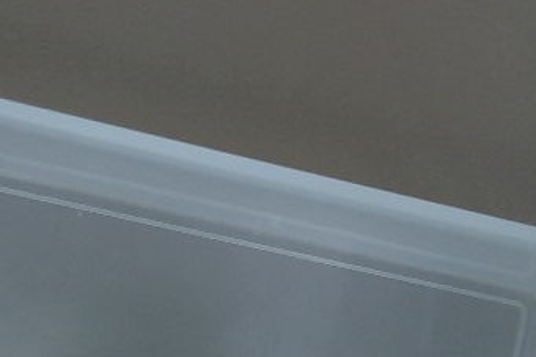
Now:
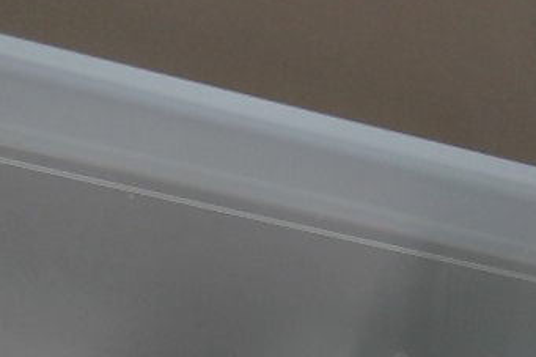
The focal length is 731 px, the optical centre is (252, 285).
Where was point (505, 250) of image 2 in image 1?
[431, 263]
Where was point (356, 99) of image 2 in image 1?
[291, 122]
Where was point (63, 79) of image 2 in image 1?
out of view
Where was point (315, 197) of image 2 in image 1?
[251, 214]
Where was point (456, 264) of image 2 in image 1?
[385, 276]
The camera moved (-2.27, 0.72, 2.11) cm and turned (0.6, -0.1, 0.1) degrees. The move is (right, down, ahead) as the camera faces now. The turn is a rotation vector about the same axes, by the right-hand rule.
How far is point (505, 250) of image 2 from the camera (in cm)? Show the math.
In image 1: (431, 263)
Lens distortion: small
With the camera's turn undone = (431, 263) rotated by (-0.6, 0.1, -0.1) degrees = (432, 270)
Shift in x = 432 - 505 = -73 px
Pixels from centre = 432 - 252 = 180 px
Depth = (focal length × move right - pixels from centre × move ahead) / shift = (731 × (-2.27) - 180 × 2.11) / (-73) = (-1659.37 - 379.8) / (-73) = -2039.17 / (-73) = 27.9 cm
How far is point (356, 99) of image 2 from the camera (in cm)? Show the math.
In image 1: (291, 122)
Lens distortion: small
With the camera's turn undone = (291, 122) rotated by (-0.6, 0.1, -0.1) degrees = (292, 130)
Shift in x = 292 - 356 = -64 px
Pixels from centre = 292 - 252 = 40 px
Depth = (focal length × move right - pixels from centre × move ahead) / shift = (731 × (-2.27) - 40 × 2.11) / (-64) = (-1659.37 - 84.4) / (-64) = -1743.77 / (-64) = 27.2 cm
